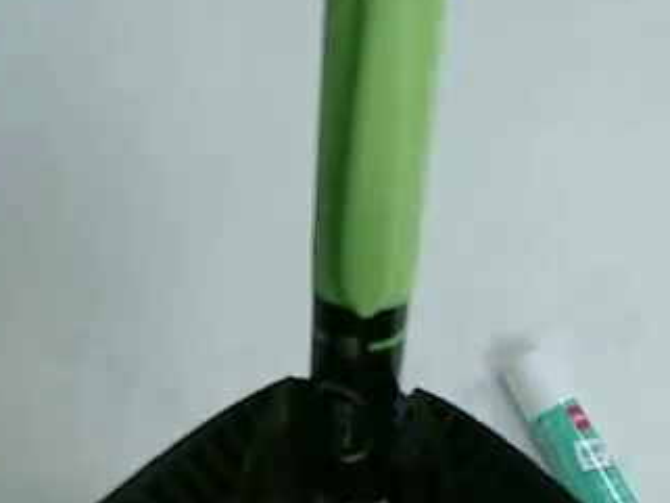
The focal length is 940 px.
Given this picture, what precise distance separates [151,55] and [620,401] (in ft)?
0.786

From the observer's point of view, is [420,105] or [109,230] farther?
[109,230]

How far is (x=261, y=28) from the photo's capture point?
41.1cm

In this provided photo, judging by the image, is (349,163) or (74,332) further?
(74,332)

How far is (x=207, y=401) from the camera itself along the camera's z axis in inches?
13.81

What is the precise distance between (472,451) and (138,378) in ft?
0.831

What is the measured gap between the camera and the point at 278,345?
35.7 centimetres

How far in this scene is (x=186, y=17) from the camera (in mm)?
415

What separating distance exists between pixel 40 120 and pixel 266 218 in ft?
0.340

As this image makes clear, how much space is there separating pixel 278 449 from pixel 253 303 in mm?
245

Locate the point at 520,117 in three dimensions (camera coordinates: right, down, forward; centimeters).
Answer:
(7.8, -5.6, 39.1)

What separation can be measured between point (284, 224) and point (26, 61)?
0.134m

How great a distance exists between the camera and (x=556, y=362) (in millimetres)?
352

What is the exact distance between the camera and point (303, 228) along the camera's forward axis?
0.375m

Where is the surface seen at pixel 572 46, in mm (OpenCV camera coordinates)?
(102, -88, 403)

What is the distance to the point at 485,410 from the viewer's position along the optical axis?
34.6cm

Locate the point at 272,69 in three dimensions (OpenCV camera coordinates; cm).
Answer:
(-2.6, -7.7, 40.3)

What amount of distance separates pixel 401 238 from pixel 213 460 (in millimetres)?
35

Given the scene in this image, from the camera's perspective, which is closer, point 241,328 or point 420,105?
point 420,105

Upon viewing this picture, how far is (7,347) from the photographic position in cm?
36.2

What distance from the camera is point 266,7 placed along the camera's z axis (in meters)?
0.416
